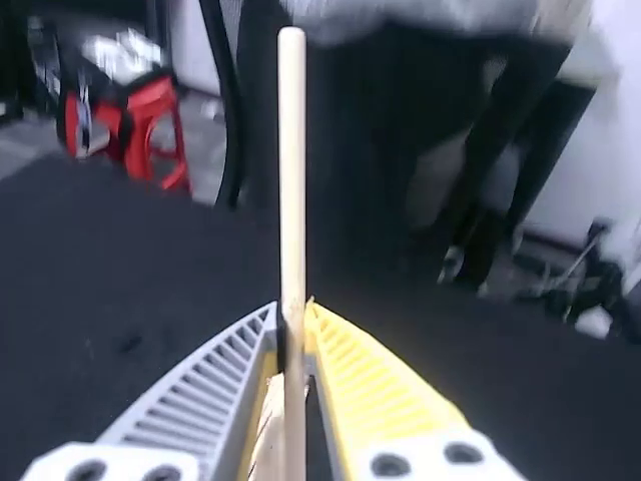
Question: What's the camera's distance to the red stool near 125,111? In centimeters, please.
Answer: 147.3

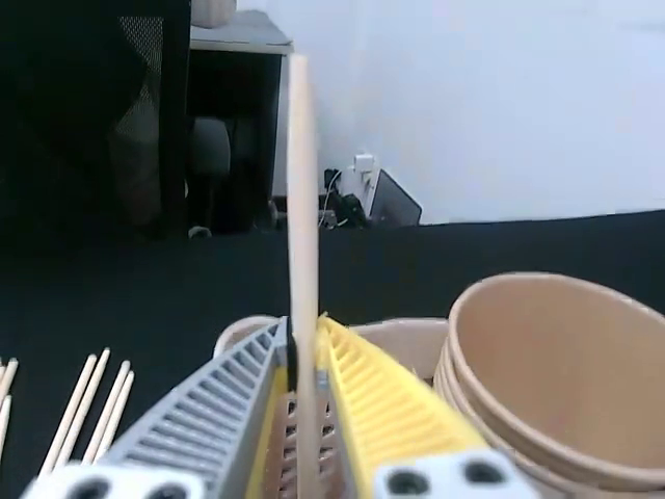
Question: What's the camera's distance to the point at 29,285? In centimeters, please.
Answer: 40.2

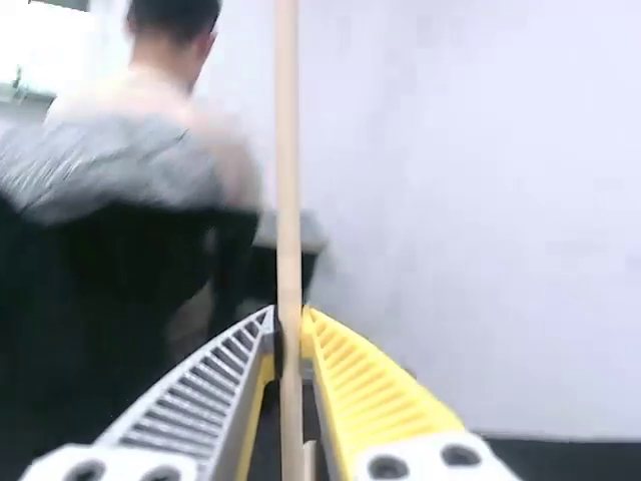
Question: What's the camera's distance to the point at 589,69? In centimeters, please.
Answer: 95.0

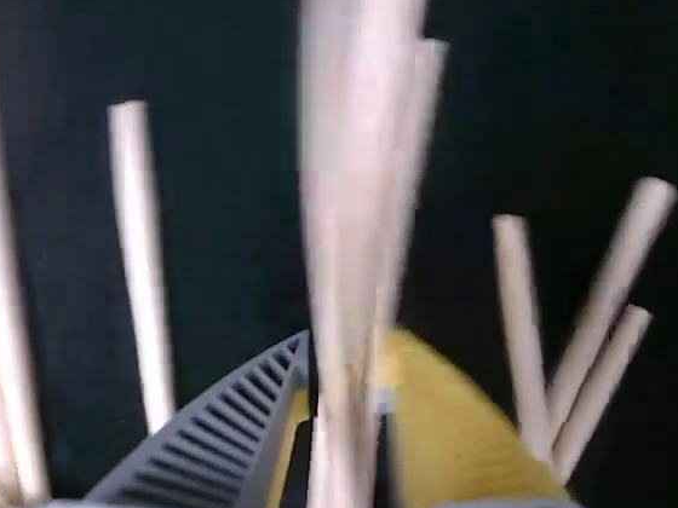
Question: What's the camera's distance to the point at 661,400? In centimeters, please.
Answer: 10.8

